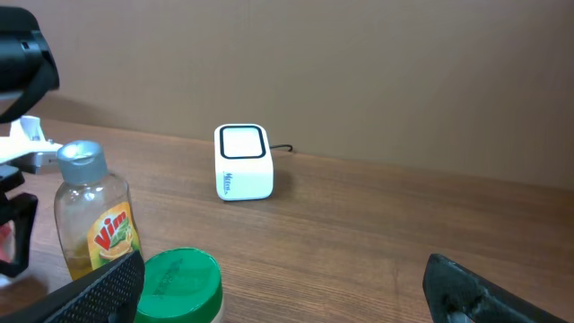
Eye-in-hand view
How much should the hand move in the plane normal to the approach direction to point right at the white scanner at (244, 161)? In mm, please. left by 64mm, down by 117mm
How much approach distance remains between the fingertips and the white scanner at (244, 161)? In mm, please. roughly 335mm
